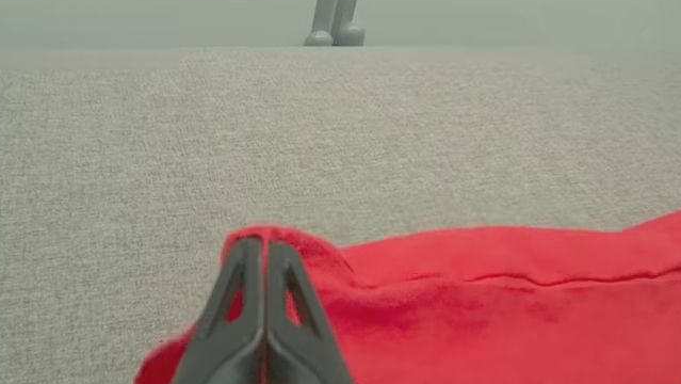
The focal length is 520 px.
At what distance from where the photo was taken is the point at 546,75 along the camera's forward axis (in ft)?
1.352

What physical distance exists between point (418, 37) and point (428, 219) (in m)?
0.592

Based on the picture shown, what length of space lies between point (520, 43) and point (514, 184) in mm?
663

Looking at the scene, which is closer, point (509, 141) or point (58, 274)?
point (58, 274)

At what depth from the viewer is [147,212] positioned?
21.1 cm

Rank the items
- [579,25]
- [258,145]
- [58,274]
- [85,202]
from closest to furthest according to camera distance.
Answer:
[58,274], [85,202], [258,145], [579,25]

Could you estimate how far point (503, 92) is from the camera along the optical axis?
369mm

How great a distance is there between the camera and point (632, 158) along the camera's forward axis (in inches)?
12.95

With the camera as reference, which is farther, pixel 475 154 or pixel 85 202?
pixel 475 154

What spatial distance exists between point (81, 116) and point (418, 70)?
22.6 cm

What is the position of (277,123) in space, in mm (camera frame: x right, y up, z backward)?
(-34, 37, -283)

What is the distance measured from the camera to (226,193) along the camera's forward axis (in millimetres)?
230

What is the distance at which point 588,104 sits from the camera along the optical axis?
0.380 meters

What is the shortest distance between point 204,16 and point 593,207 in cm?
49.0

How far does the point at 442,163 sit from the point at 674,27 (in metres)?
0.941

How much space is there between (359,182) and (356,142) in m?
0.034

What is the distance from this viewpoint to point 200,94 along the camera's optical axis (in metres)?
0.294

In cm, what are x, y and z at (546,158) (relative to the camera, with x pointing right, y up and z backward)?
(11.0, 1.8, -30.9)

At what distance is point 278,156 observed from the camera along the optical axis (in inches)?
10.21

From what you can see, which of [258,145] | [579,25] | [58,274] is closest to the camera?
[58,274]

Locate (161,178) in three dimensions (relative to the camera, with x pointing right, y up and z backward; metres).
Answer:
(-0.081, 0.007, -0.229)

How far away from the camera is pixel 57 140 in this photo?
234 mm

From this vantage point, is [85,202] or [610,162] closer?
[85,202]
